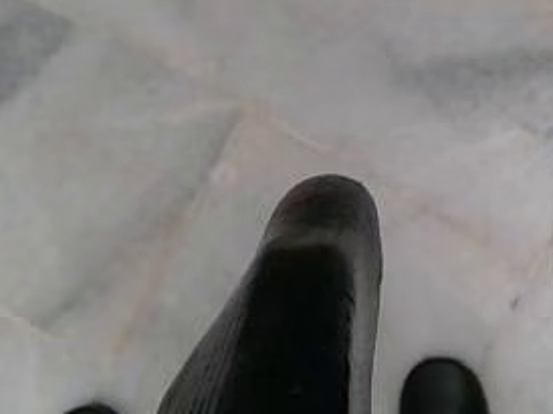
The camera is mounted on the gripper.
- true distance the spot at pixel (533,186) to the spot at pixel (410,122): 4.6 inches
- the spot at pixel (410,122) camera depth: 26.7 inches
- depth of the spot at pixel (533,186): 25.6 inches
- the spot at pixel (144,154) ↔ the spot at pixel (340,118) distance: 6.8 inches
